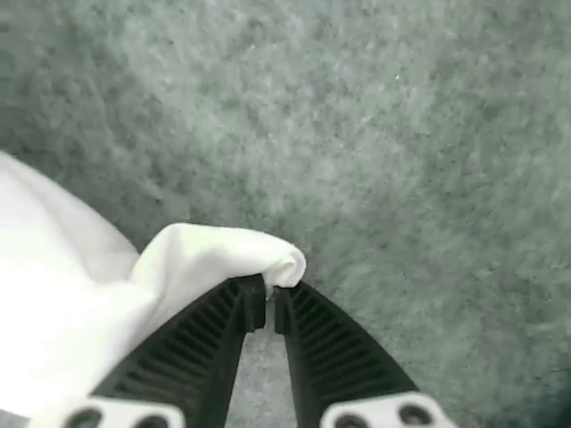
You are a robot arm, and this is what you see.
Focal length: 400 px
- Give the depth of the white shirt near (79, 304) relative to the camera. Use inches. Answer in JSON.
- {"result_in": 4.2}
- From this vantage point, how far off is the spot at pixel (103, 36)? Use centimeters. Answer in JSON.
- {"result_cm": 10.5}
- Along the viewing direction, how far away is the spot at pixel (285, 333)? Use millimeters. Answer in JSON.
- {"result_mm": 112}
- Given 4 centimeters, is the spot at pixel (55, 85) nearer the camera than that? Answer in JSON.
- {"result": false}
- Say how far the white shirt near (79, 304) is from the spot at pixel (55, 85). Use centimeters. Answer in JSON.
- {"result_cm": 5.8}
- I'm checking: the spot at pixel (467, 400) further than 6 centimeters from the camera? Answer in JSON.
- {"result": true}
